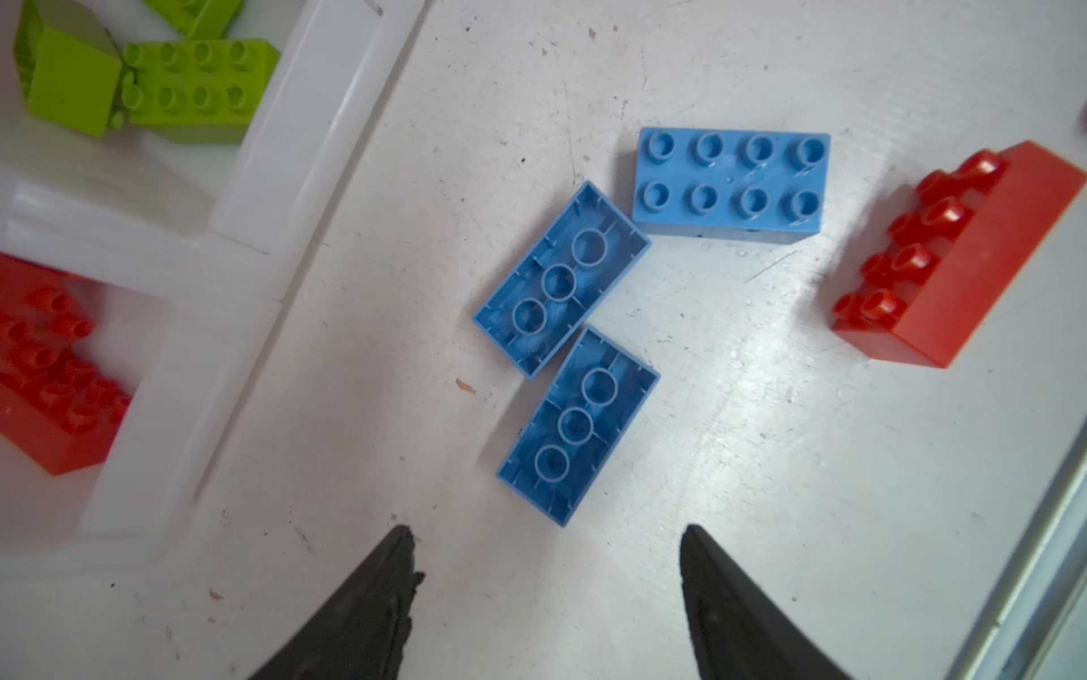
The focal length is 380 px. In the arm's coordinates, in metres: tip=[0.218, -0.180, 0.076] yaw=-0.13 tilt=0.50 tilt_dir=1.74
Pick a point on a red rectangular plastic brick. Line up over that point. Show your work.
Red rectangular plastic brick: pixel (991, 208)
Where the gripper would land: (565, 479)
Error right in the image ≈ 0.129 m
Error up in the image ≈ 0.085 m
Image right, in the arm's axes = (cos(yaw), sin(yaw)) = (cos(-0.13), sin(-0.13)) = (0.992, -0.130)
Image up, in the arm's axes = (-sin(yaw), cos(yaw)) = (0.130, 0.992)
Move = error right × image right + error up × image up = 0.129 × (0.992, -0.130) + 0.085 × (0.130, 0.992) = (0.139, 0.068) m
Goal = tip + move = (0.218, -0.180) + (0.139, 0.068) = (0.357, -0.112) m
Distance to move = √(0.139² + 0.068²) = 0.155 m
Already lined up (within 0.02 m)? 0.155 ≥ 0.02, so no
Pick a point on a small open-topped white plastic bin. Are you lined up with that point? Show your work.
Small open-topped white plastic bin: pixel (187, 225)
Where the gripper would land: (565, 479)
Error right in the image ≈ -0.128 m
Error up in the image ≈ 0.087 m
Image right, in the arm's axes = (cos(yaw), sin(yaw)) = (cos(-0.13), sin(-0.13)) = (0.992, -0.130)
Image up, in the arm's axes = (-sin(yaw), cos(yaw)) = (0.130, 0.992)
Move = error right × image right + error up × image up = -0.128 × (0.992, -0.130) + 0.087 × (0.130, 0.992) = (-0.116, 0.103) m
Goal = tip + move = (0.218, -0.180) + (-0.116, 0.103) = (0.102, -0.077) m
Distance to move = √((-0.116)² + 0.103²) = 0.155 m
Lined up (within 0.02 m)? 0.155 ≥ 0.02, so no
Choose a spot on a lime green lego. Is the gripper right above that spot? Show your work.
Lime green lego: pixel (194, 86)
Where the gripper would land: (565, 479)
Error right in the image ≈ -0.147 m
Error up in the image ≈ 0.144 m
Image right, in the arm's axes = (cos(yaw), sin(yaw)) = (cos(-0.13), sin(-0.13)) = (0.992, -0.130)
Image up, in the arm's axes = (-sin(yaw), cos(yaw)) = (0.130, 0.992)
Move = error right × image right + error up × image up = -0.147 × (0.992, -0.130) + 0.144 × (0.130, 0.992) = (-0.127, 0.162) m
Goal = tip + move = (0.218, -0.180) + (-0.127, 0.162) = (0.091, -0.018) m
Distance to move = √((-0.127)² + 0.162²) = 0.206 m
Lined up (within 0.02 m)? 0.206 ≥ 0.02, so no
